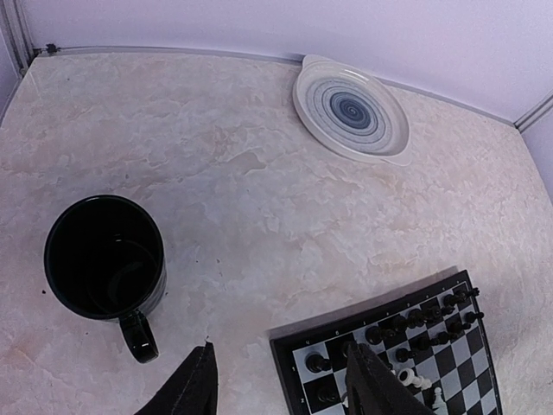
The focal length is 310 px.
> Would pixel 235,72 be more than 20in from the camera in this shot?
nope
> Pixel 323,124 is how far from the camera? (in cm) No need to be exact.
around 39cm
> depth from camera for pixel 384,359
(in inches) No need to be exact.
around 11in
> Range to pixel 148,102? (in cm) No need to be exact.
around 34cm
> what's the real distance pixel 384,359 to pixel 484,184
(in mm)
around 395mm
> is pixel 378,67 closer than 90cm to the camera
yep
